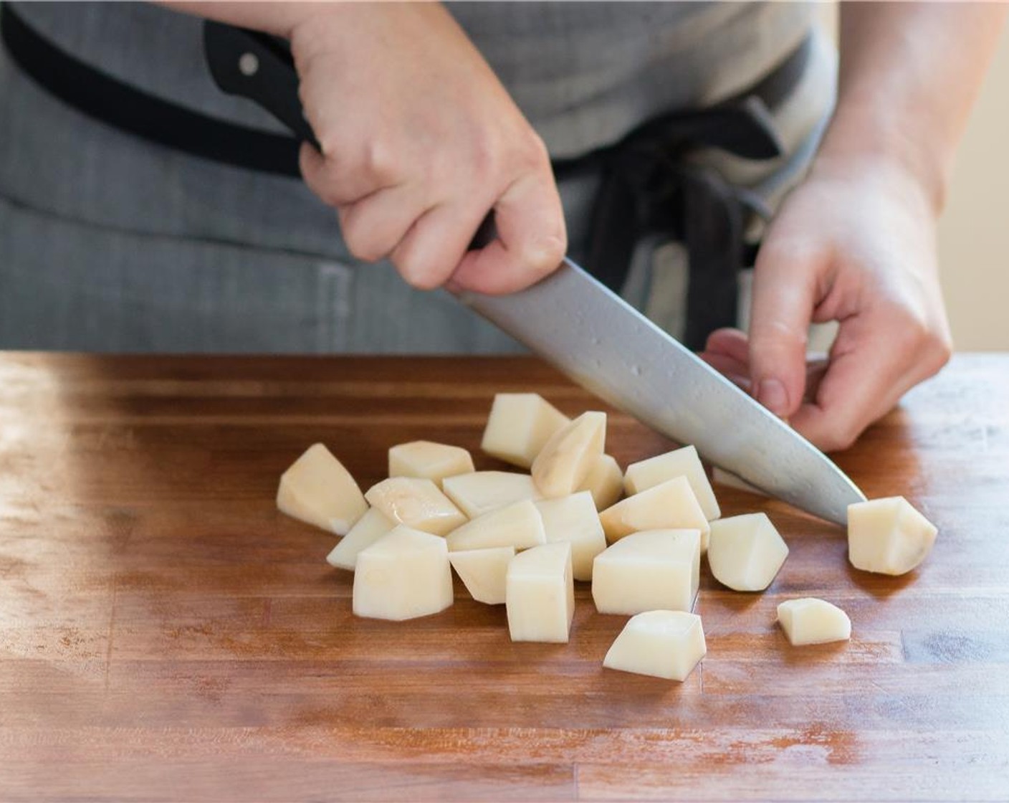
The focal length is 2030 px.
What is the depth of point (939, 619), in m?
0.685
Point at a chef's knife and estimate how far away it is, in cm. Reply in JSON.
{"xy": [593, 330], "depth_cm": 76.5}
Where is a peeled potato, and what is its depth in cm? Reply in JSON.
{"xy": [659, 645], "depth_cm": 65.4}
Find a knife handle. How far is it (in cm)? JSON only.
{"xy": [276, 86], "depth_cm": 76.3}
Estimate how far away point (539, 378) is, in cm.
83.3
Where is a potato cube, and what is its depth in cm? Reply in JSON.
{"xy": [657, 511], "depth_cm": 70.7}
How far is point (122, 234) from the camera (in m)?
0.896
